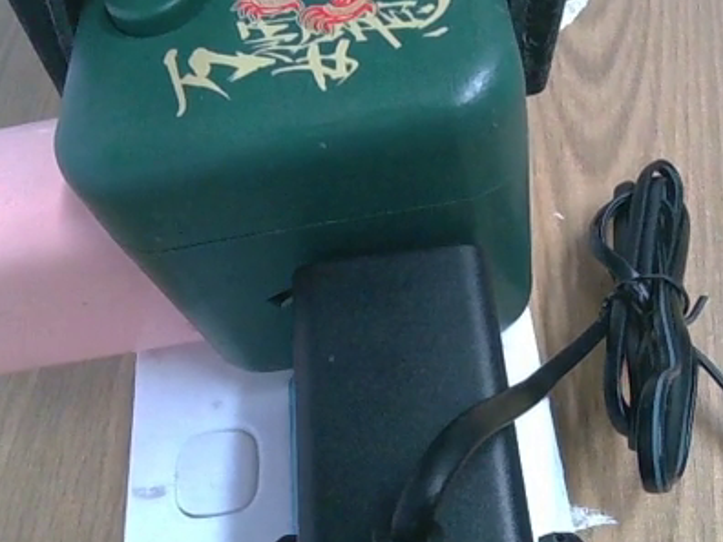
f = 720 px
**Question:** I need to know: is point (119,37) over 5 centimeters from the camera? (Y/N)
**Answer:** Y.

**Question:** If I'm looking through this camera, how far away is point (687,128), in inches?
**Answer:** 6.8 inches.

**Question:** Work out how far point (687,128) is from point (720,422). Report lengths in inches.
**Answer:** 2.9 inches.

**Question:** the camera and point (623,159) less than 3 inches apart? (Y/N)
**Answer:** N.

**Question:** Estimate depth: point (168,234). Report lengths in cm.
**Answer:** 8.9 centimeters.

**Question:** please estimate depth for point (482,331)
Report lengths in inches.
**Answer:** 3.3 inches.

